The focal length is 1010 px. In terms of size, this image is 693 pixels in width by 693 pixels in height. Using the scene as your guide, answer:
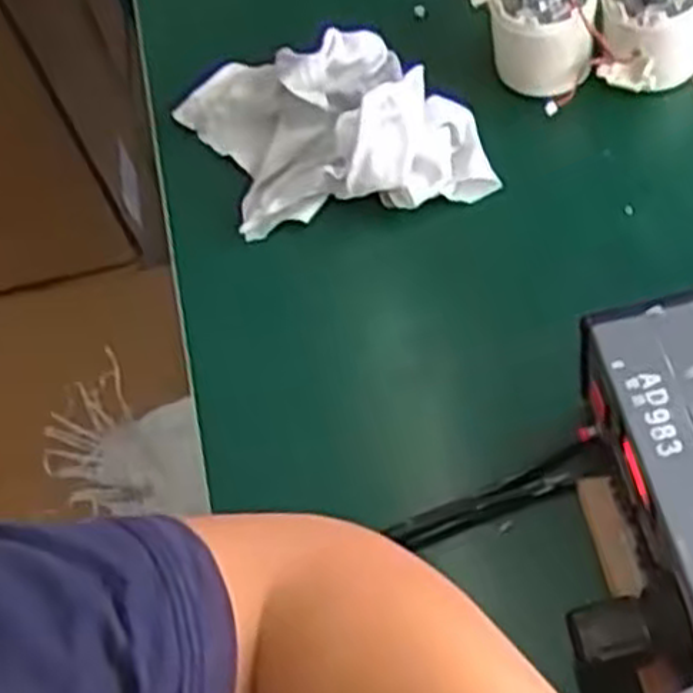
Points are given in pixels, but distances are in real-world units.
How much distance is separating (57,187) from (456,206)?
589mm

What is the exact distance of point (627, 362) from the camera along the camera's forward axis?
39.1cm

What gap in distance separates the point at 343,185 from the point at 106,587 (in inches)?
11.05

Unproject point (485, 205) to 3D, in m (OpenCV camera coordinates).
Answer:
(0.073, -0.074, 0.532)

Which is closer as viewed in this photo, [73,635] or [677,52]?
[73,635]

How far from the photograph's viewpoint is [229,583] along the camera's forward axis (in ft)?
1.09

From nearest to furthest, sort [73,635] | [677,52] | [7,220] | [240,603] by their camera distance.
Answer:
[73,635], [240,603], [677,52], [7,220]

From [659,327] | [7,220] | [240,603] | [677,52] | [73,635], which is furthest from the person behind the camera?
[7,220]

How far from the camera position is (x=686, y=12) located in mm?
511

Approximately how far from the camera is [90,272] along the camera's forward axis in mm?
1066

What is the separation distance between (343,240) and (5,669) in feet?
1.00

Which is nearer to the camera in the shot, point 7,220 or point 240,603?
point 240,603

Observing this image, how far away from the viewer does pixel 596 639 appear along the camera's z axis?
35.1 centimetres

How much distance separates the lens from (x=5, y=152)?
974mm

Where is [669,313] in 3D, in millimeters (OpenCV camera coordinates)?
(132, -14, 402)

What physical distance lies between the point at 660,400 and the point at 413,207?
199mm

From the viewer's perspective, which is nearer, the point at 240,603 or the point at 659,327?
the point at 240,603

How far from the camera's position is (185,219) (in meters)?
0.55

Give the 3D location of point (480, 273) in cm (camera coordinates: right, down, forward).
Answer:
(7.0, -3.7, 52.2)

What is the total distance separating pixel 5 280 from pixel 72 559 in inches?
31.63

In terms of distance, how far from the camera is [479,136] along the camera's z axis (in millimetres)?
549

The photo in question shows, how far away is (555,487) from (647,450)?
7.0cm

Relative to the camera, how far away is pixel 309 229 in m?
0.54
